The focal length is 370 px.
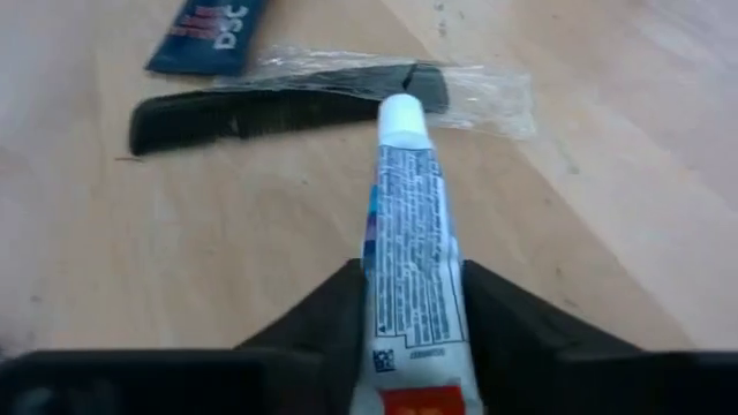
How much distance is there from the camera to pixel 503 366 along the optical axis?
7.5 centimetres

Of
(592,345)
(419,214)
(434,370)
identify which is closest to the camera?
(592,345)

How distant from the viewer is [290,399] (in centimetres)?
4.2

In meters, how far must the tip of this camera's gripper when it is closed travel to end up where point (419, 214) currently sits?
0.019

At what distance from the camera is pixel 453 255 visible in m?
0.097

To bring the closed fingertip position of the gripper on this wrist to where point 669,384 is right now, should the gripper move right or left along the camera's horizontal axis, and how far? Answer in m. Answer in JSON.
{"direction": "right", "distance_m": 0.020}

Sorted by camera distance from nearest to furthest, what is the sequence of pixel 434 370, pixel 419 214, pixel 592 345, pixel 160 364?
pixel 160 364 < pixel 592 345 < pixel 434 370 < pixel 419 214

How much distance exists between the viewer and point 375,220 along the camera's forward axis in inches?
4.07

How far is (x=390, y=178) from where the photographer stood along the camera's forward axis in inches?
4.36

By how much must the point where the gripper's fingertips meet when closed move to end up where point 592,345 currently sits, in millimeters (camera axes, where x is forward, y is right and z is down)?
(-50, 25, 3)

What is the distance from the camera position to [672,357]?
0.122 ft

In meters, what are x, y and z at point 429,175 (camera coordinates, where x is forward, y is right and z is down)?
(0.111, 0.017, -0.010)

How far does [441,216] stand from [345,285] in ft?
0.112

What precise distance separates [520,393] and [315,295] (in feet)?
0.144

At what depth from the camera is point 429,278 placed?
0.092 m

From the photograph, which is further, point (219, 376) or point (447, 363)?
point (447, 363)

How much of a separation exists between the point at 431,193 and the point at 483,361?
46 millimetres

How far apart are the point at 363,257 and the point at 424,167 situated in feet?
0.111

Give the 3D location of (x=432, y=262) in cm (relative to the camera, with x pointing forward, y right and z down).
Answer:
(9.4, 1.6, 1.3)

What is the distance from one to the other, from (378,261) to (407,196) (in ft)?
0.071

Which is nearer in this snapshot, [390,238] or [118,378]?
[118,378]

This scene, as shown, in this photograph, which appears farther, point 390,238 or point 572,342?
point 390,238

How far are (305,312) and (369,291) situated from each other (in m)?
0.024

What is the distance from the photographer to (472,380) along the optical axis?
8.1 centimetres

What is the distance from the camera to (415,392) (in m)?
0.080

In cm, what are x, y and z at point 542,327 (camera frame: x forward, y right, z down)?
(6.5, 3.0, 2.1)
